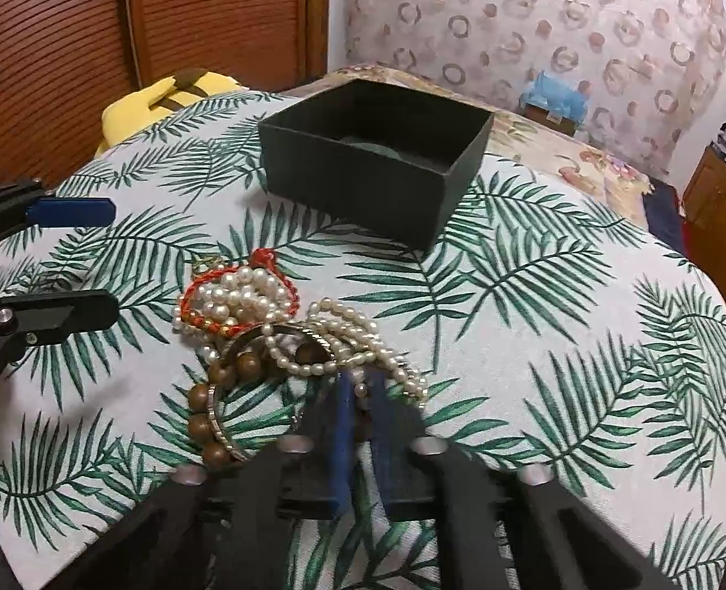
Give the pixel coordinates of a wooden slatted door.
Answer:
(86, 3)

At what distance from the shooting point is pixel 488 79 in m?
1.62

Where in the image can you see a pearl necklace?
[330, 333]

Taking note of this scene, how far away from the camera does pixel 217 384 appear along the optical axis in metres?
0.14

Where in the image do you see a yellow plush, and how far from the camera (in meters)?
(164, 97), 0.555 meters

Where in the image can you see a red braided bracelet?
(222, 297)

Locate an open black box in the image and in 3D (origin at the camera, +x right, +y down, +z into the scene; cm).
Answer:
(374, 164), at (0.6, -7.0, 17.4)

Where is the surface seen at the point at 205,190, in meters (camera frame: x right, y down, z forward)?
(-0.124, -0.082, 0.241)

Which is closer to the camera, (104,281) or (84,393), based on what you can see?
(84,393)

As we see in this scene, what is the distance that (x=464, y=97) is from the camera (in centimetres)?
118.3

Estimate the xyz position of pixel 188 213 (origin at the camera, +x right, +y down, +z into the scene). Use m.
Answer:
(-0.128, -0.060, 0.223)

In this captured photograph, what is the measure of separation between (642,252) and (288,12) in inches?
52.75

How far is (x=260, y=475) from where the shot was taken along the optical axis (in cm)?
6.7

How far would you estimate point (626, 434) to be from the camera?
0.13 meters

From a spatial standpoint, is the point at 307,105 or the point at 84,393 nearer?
the point at 84,393

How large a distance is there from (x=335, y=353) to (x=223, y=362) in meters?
0.05

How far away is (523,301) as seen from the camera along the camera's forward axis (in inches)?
7.23

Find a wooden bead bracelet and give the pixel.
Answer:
(211, 422)

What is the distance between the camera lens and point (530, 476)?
0.06 m

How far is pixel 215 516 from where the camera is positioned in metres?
0.06

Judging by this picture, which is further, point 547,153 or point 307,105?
point 547,153

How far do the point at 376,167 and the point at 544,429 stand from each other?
0.16 metres

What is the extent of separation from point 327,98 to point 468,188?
13.2cm
